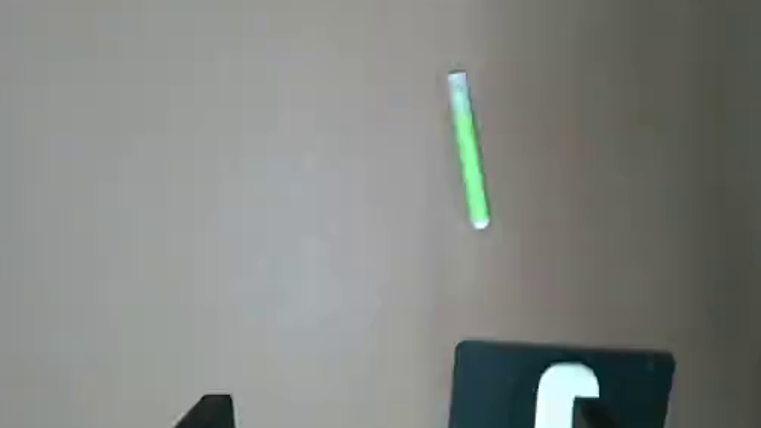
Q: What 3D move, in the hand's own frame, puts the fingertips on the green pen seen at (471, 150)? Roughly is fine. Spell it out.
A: three centimetres to the right, six centimetres up, thirty-five centimetres forward
